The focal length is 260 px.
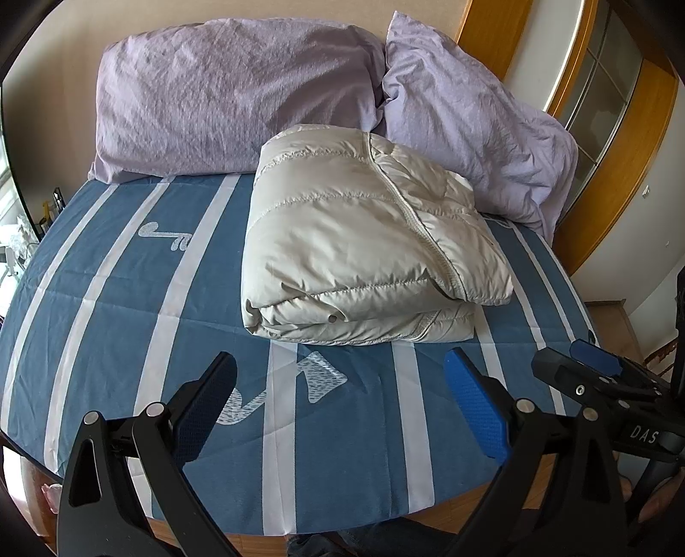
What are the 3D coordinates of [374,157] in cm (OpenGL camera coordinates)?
(4.2, 14.8, -30.0)

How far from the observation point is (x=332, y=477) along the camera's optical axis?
0.581ft

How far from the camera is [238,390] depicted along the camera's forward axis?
8.29 inches

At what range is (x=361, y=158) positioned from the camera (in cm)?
29.4

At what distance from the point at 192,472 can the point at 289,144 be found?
1.192 ft

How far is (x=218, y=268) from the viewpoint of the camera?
0.292 m

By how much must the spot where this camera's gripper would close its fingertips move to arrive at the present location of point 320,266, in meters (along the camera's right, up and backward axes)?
(-0.015, 0.043, -0.067)

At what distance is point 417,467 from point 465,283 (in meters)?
0.182

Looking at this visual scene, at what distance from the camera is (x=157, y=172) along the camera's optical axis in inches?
14.56

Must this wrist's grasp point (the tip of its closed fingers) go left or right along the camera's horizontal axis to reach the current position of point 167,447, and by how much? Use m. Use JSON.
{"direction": "left", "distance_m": 0.047}

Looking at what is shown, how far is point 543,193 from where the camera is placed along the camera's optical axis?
50.6cm

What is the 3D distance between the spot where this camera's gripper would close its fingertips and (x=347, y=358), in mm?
137

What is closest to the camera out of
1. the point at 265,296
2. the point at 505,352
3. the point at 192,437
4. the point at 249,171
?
the point at 192,437

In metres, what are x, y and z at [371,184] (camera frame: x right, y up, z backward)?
(0.030, 0.092, -0.249)

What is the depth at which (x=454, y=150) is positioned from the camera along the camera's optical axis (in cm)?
43.8

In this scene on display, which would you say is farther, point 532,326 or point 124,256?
point 532,326

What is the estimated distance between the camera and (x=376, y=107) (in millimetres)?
429

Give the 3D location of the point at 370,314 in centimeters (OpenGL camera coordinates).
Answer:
(2.4, -3.0, -20.7)

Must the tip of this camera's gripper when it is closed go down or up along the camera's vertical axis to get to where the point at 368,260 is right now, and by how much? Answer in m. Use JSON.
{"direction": "up", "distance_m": 0.047}

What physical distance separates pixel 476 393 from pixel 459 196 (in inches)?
11.64

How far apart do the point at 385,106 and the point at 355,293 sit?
1.406 feet

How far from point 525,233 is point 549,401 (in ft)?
1.525

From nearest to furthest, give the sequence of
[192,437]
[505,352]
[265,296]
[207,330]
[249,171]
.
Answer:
[192,437], [265,296], [207,330], [505,352], [249,171]

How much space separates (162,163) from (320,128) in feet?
1.005

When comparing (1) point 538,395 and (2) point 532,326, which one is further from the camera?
(2) point 532,326

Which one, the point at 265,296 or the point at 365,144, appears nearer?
the point at 265,296

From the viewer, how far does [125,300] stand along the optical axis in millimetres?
228
